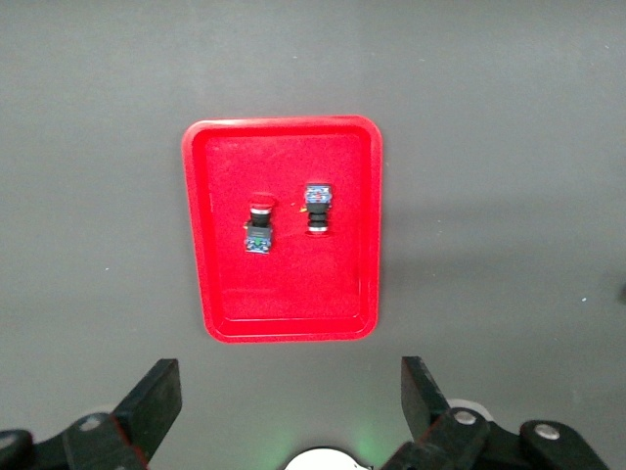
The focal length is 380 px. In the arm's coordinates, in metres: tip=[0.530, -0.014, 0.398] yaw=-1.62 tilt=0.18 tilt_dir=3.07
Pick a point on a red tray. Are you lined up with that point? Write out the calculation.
Red tray: pixel (311, 289)
Where the gripper would land: (309, 211)
Error right in the picture: about -0.001 m
Error up in the picture: about -0.127 m
Picture right, in the arm's axes = (cos(yaw), sin(yaw)) = (cos(-1.62), sin(-1.62)) = (-0.049, -0.999)
Picture up, in the arm's axes = (-sin(yaw), cos(yaw)) = (0.999, -0.049)
Move = error right * picture right + error up * picture up = -0.001 * (-0.049, -0.999) + (-0.127) * (0.999, -0.049) = (-0.127, 0.007) m
New position = tip + move = (0.530, -0.014) + (-0.127, 0.007) = (0.403, -0.007) m
Length of the move = sqrt((-0.127)^2 + 0.007^2) = 0.127 m
Lined up (within 0.02 m)? 0.127 >= 0.02, so no
